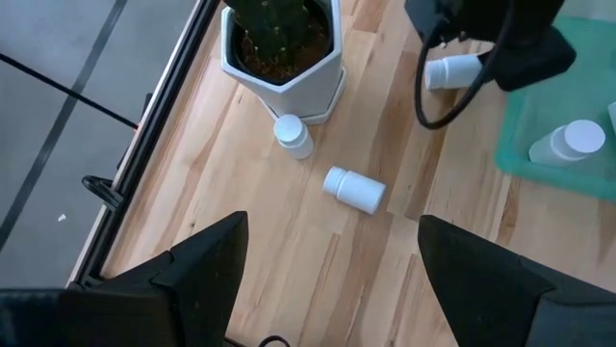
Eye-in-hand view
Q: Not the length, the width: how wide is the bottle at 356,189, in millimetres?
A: 38 millimetres, roughly.
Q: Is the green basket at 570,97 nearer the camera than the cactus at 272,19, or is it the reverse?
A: The cactus, I think.
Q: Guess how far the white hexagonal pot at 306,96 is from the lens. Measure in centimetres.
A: Close to 35.8 centimetres.
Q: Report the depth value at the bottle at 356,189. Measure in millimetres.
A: Roughly 377 millimetres from the viewpoint.
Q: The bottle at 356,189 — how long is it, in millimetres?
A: It measures roughly 71 millimetres.
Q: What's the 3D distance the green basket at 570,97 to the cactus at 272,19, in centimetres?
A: approx 38.3 centimetres
